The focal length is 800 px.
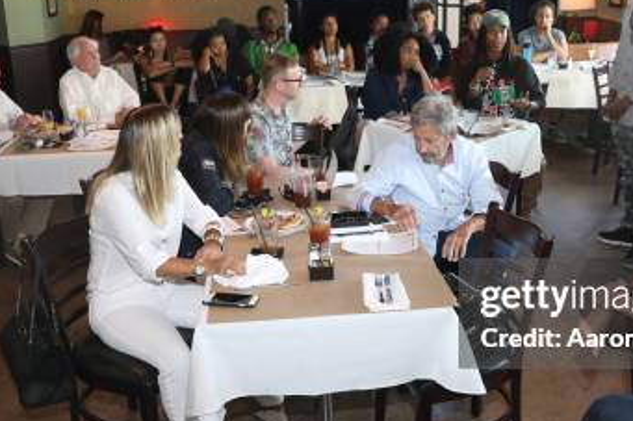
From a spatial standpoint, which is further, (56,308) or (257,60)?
(257,60)

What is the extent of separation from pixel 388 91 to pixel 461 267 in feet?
8.32

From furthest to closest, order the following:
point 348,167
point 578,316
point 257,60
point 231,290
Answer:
point 257,60 > point 348,167 > point 578,316 > point 231,290

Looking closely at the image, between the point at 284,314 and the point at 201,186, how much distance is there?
3.53ft

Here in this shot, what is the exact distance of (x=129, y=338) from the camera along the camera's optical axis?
2789mm

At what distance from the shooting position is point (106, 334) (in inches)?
112

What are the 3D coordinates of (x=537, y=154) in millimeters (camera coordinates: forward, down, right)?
(5145, -362, 1433)

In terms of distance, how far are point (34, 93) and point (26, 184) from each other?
16.8 feet

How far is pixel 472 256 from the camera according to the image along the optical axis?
317cm

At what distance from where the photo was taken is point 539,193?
5.71 meters

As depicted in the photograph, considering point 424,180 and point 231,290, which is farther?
point 424,180

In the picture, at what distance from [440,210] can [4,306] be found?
2.51 meters

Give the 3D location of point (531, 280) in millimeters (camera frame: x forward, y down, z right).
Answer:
(2866, 253, 775)

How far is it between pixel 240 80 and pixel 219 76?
0.57ft

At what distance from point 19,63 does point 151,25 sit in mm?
1689

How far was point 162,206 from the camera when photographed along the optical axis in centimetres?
288

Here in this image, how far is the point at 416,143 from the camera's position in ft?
10.9

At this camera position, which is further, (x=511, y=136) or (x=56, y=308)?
(x=511, y=136)

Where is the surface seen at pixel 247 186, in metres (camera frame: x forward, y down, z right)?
(3.42, -0.10, -0.29)

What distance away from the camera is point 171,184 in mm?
2927

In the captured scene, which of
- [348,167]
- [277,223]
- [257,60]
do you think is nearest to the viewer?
[277,223]

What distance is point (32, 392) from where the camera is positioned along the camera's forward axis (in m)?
2.74

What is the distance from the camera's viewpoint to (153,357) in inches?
108
